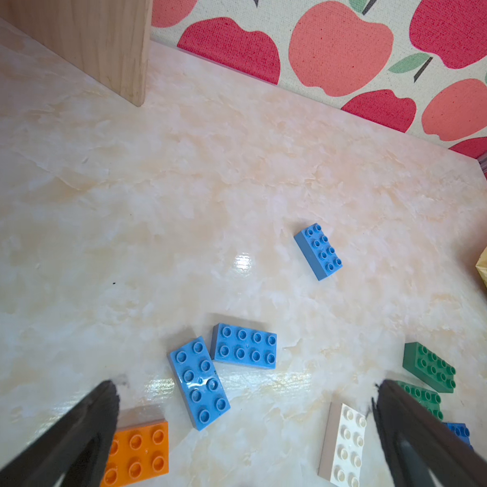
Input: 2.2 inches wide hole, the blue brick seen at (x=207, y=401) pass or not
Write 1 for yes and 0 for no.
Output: 1
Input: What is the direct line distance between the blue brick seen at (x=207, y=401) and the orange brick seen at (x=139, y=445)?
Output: Straight line: 0.057 meters.
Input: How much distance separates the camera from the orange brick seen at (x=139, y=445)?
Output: The depth is 0.205 meters.
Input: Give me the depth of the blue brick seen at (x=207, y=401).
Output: Maybe 0.235 meters.
